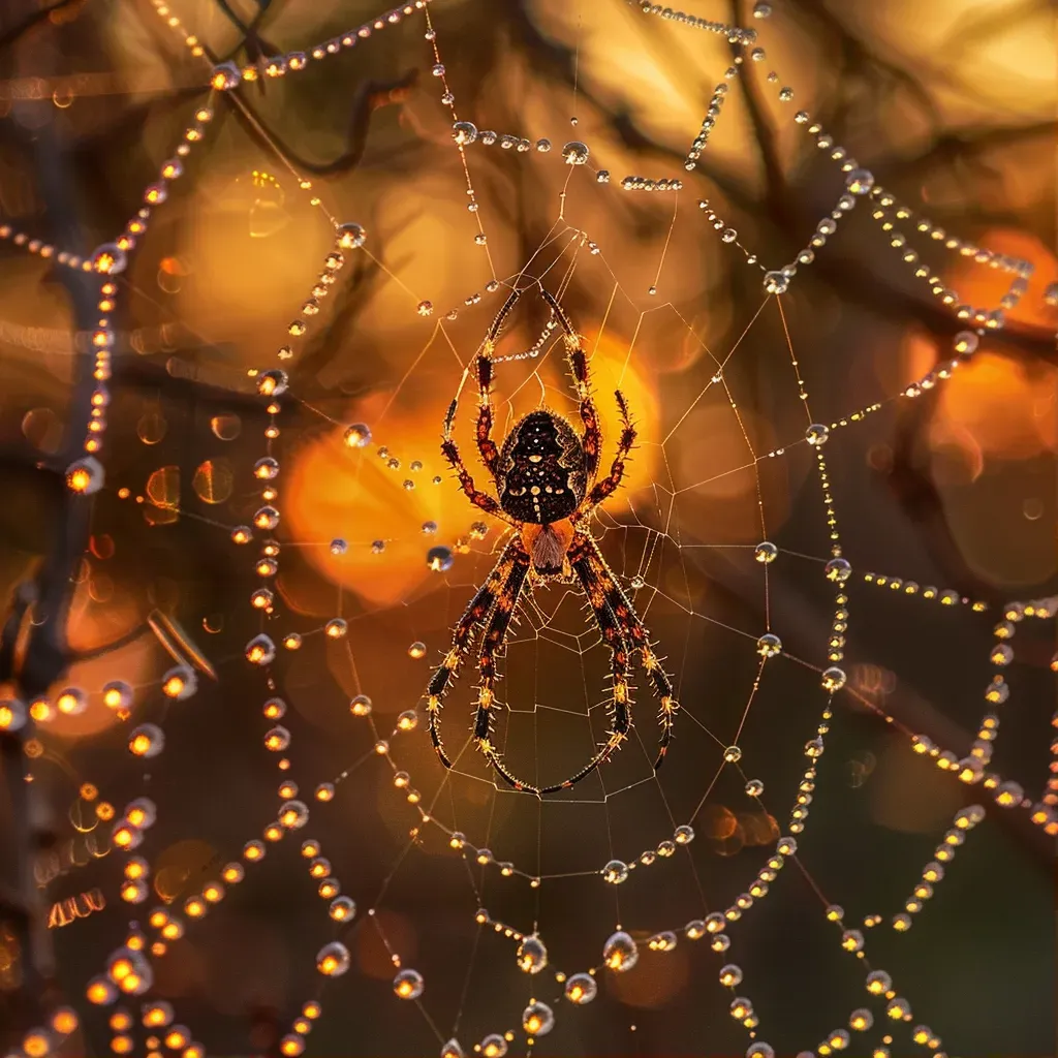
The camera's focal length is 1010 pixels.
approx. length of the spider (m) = 0.04
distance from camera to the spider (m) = 0.09
